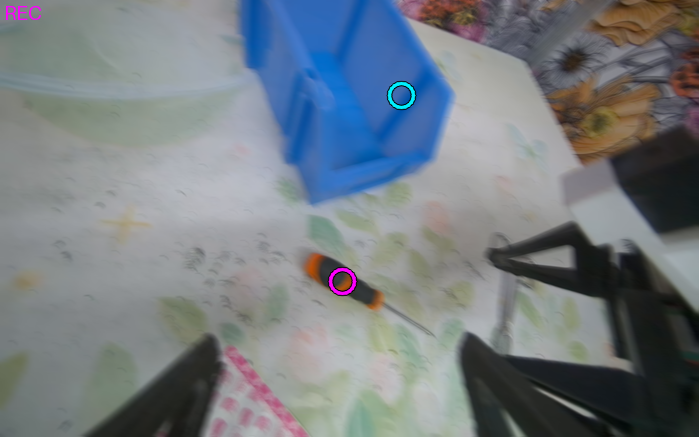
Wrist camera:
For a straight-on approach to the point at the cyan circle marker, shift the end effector 7.3 cm right and 7.2 cm up.
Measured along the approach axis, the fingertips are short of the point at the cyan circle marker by 25.2 cm.
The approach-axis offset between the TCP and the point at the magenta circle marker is 11.3 cm.
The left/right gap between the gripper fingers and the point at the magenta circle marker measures 0.3 cm right.
